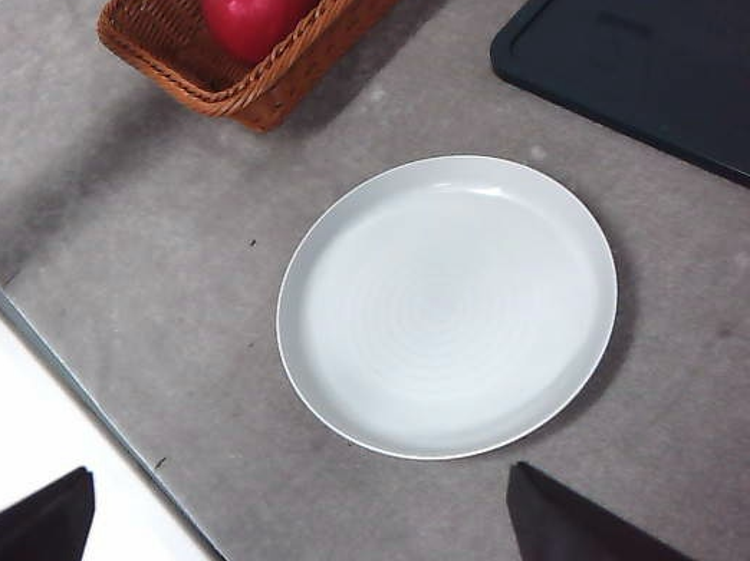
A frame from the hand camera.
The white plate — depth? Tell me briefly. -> It's about 37 cm away.
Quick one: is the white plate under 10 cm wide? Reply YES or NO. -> NO
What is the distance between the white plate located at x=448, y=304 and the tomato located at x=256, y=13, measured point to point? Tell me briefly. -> It's about 25 cm.
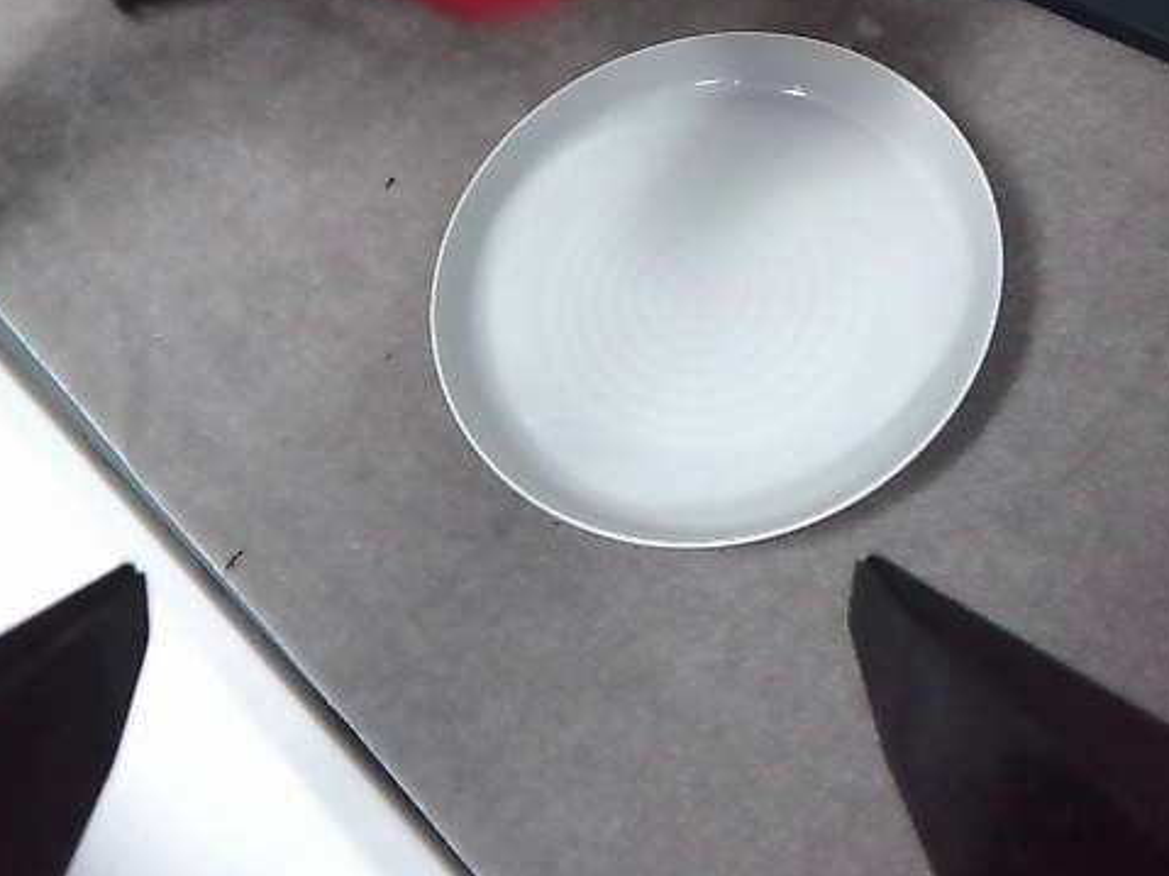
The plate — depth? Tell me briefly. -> It's about 38 cm away.
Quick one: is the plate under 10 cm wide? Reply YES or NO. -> NO
